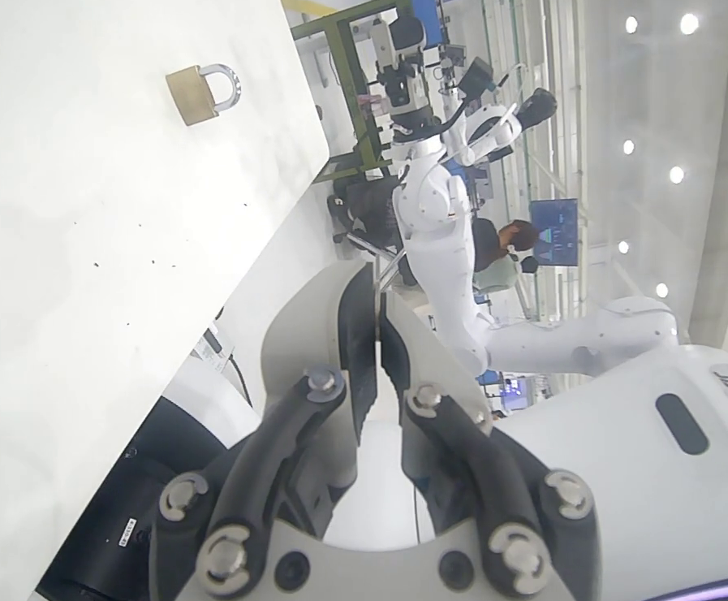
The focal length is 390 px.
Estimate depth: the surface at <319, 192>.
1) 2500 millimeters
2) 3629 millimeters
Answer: 1) 2500 millimeters
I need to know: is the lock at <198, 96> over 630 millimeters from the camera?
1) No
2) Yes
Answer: 1) No
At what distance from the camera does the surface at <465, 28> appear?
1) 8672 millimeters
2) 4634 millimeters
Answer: 2) 4634 millimeters
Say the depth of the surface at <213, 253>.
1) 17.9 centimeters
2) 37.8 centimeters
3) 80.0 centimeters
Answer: 2) 37.8 centimeters
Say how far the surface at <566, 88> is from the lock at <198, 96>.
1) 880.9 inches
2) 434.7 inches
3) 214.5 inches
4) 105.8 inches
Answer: 3) 214.5 inches
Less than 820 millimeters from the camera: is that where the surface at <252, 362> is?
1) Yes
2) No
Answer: 2) No
